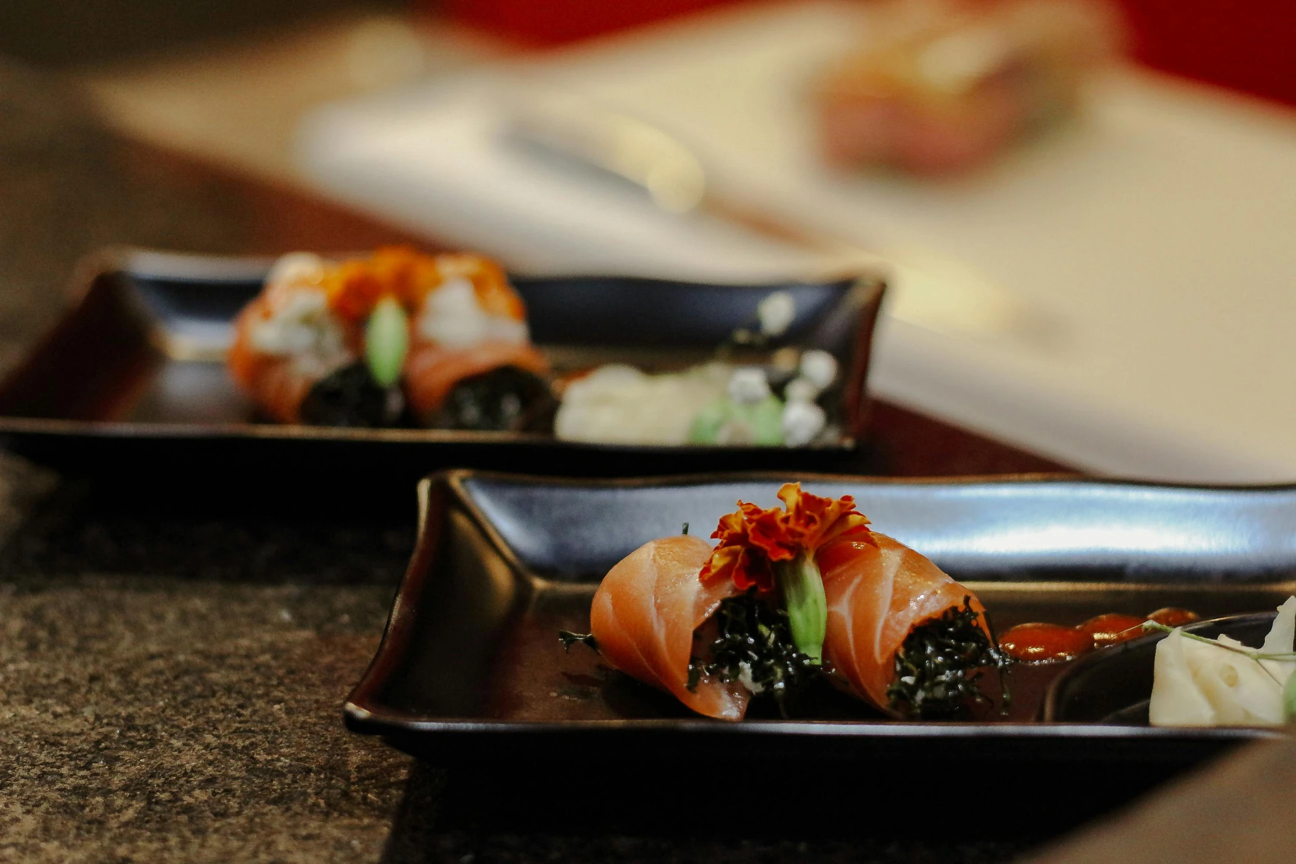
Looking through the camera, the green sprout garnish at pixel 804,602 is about 44.9 centimetres away.
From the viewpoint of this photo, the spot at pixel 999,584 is 51.1 centimetres away.
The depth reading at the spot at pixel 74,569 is 55.4 centimetres.
